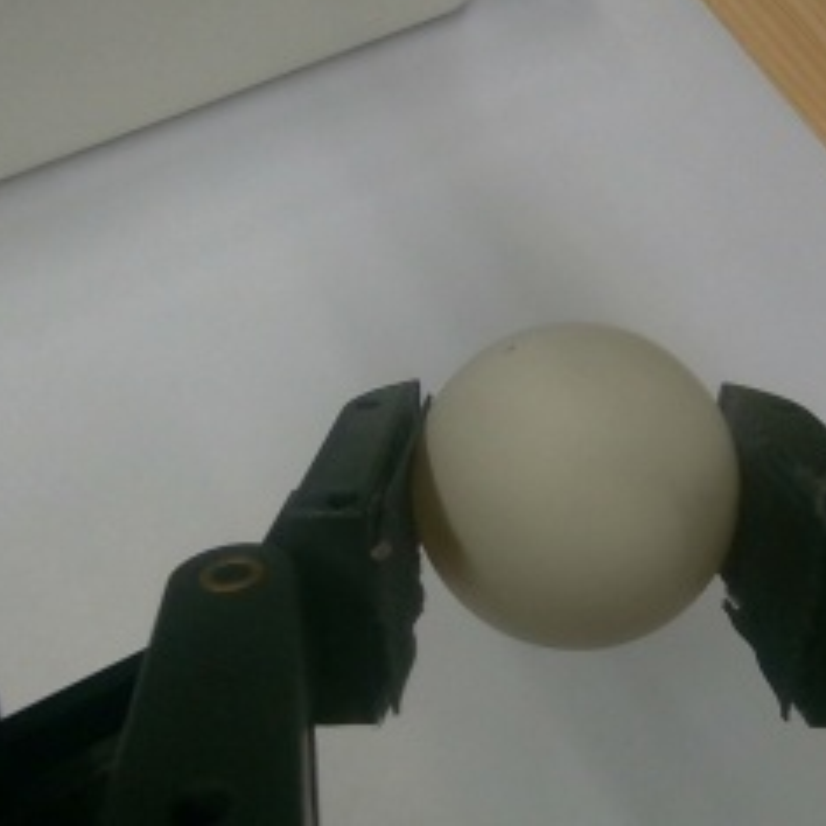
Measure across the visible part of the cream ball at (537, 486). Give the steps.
Physical size ~ 3.7 cm
Endpoints: (421, 486), (736, 486)
Apparent size = 736 - 421 = 315 px
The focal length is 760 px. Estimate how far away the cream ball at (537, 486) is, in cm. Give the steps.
Depth = focal length * physical size / apparent size = 760 * 3.7 / 315 = 8.9 cm
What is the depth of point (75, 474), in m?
0.247
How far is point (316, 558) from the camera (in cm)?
7.5
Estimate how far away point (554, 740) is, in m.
0.243
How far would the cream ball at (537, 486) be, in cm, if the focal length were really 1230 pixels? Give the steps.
Depth = focal length * physical size / apparent size = 1230 * 3.7 / 315 = 14.4 cm
